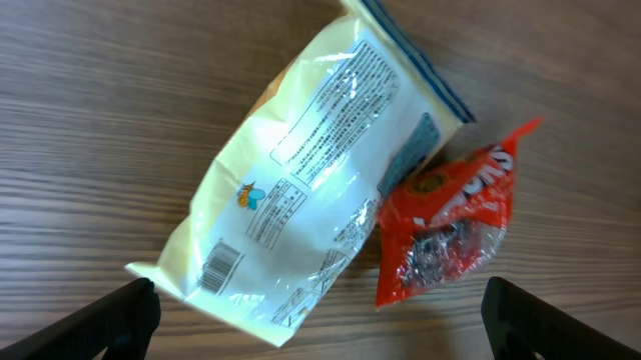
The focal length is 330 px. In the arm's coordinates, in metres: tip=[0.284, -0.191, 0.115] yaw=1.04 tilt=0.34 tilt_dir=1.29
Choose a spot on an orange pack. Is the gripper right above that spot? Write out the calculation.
Orange pack: pixel (446, 211)
Spot straight below the gripper: (265, 184)
Error right in the picture ≈ 0.112 m
Error up in the picture ≈ -0.027 m
Picture right, in the arm's axes = (cos(yaw), sin(yaw)) = (cos(1.04), sin(1.04)) = (0.506, 0.862)
Picture up, in the arm's axes = (-sin(yaw), cos(yaw)) = (-0.862, 0.506)
Move = error right × picture right + error up × picture up = 0.112 × (0.506, 0.862) + (-0.027) × (-0.862, 0.506) = (0.080, 0.083) m
Goal = tip + move = (0.284, -0.191) + (0.080, 0.083) = (0.364, -0.108) m
Distance to move = √(0.080² + 0.083²) = 0.115 m
Lined up (within 0.02 m)? 0.115 ≥ 0.02, so no
